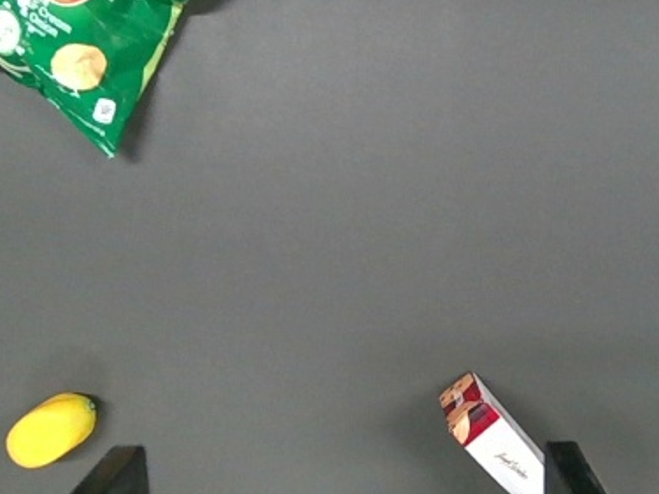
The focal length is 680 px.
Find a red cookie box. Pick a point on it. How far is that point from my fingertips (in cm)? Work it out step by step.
Where the fingertips would meet: pixel (340, 445), depth: about 16.3 cm
Red cookie box: pixel (496, 442), depth: about 56.3 cm
Ahead = object depth - fingertip depth = 56.3 - 16.3 = 40.0 cm
Right of the fingertips: about 10.0 cm
Down from the fingertips: about 12.5 cm
Total distance = sqrt(ahead^2 + right^2 + down^2) = sqrt(40.0^2 + 10.0^2 + 12.5^2) = 43.1 cm
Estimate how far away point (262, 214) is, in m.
0.610
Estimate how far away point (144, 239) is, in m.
0.611
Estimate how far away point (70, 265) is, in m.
0.614
